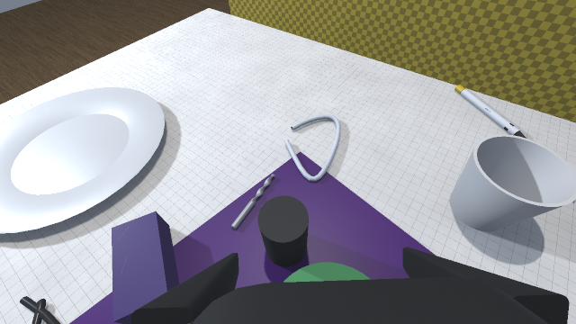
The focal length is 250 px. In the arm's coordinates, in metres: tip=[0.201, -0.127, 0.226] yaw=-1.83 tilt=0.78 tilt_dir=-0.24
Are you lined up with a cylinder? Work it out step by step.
Cylinder: pixel (285, 229)
Going straight down, the gripper lands at: (310, 307)
Offset right in the image ≈ -0.020 m
Offset up in the image ≈ 0.047 m
Image right, in the arm's axes = (cos(yaw), sin(yaw)) = (cos(-1.83), sin(-1.83)) = (-0.256, -0.967)
Image up, in the arm's axes = (-sin(yaw), cos(yaw)) = (0.967, -0.256)
Move = offset right × image right + offset up × image up = -0.020 × (-0.256, -0.967) + 0.047 × (0.967, -0.256) = (0.051, 0.007) m
Target = tip + move = (0.201, -0.127) + (0.051, 0.007) = (0.252, -0.120) m
Length of the move = √(0.051² + 0.007²) = 0.051 m
Lined up (within 0.02 m)? 0.051 ≥ 0.02, so no
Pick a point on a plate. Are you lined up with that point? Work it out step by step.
Plate: pixel (74, 154)
Going straight down, the gripper lands at: (310, 307)
Offset right in the image ≈ -0.312 m
Offset up in the image ≈ 0.199 m
Image right, in the arm's axes = (cos(yaw), sin(yaw)) = (cos(-1.83), sin(-1.83)) = (-0.256, -0.967)
Image up, in the arm's axes = (-sin(yaw), cos(yaw)) = (0.967, -0.256)
Move = offset right × image right + offset up × image up = -0.312 × (-0.256, -0.967) + 0.199 × (0.967, -0.256) = (0.272, 0.251) m
Target = tip + move = (0.201, -0.127) + (0.272, 0.251) = (0.473, 0.124) m
Length of the move = √(0.272² + 0.251²) = 0.370 m
Lined up (within 0.02 m)? 0.370 ≥ 0.02, so no
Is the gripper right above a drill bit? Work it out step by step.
Drill bit: pixel (251, 203)
Going straight down, the gripper lands at: (310, 307)
Offset right in the image ≈ -0.059 m
Offset up in the image ≈ 0.105 m
Image right, in the arm's axes = (cos(yaw), sin(yaw)) = (cos(-1.83), sin(-1.83)) = (-0.256, -0.967)
Image up, in the arm's axes = (-sin(yaw), cos(yaw)) = (0.967, -0.256)
Move = offset right × image right + offset up × image up = -0.059 × (-0.256, -0.967) + 0.105 × (0.967, -0.256) = (0.117, 0.030) m
Target = tip + move = (0.201, -0.127) + (0.117, 0.030) = (0.318, -0.097) m
Length of the move = √(0.117² + 0.030²) = 0.121 m
Lined up (within 0.02 m)? 0.121 ≥ 0.02, so no
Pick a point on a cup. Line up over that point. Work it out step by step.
Cup: pixel (516, 175)
Going straight down, the gripper lands at: (310, 307)
Offset right in the image ≈ 0.223 m
Offset up in the image ≈ 0.107 m
Image right, in the arm's axes = (cos(yaw), sin(yaw)) = (cos(-1.83), sin(-1.83)) = (-0.256, -0.967)
Image up, in the arm's axes = (-sin(yaw), cos(yaw)) = (0.967, -0.256)
Move = offset right × image right + offset up × image up = 0.223 × (-0.256, -0.967) + 0.107 × (0.967, -0.256) = (0.046, -0.243) m
Target = tip + move = (0.201, -0.127) + (0.046, -0.243) = (0.247, -0.370) m
Length of the move = √(0.046² + (-0.243)²) = 0.247 m
Lined up before moving (within 0.02 m)? 0.247 ≥ 0.02, so no
